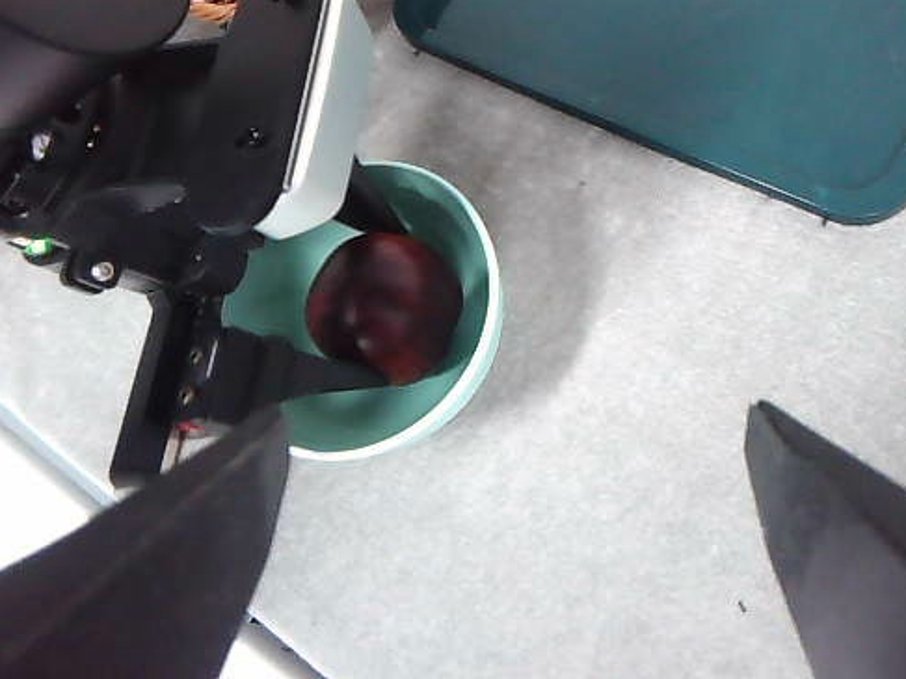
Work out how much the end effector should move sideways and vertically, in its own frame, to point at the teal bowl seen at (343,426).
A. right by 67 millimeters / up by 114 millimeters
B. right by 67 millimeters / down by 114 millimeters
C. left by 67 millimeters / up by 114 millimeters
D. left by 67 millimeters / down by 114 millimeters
D

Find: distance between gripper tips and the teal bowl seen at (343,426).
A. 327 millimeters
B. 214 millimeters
B

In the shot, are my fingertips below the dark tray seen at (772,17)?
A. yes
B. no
A

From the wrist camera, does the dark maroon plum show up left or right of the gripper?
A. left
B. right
A

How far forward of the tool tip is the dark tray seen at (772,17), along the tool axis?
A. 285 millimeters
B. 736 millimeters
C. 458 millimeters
A

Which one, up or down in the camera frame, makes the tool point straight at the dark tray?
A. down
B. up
B

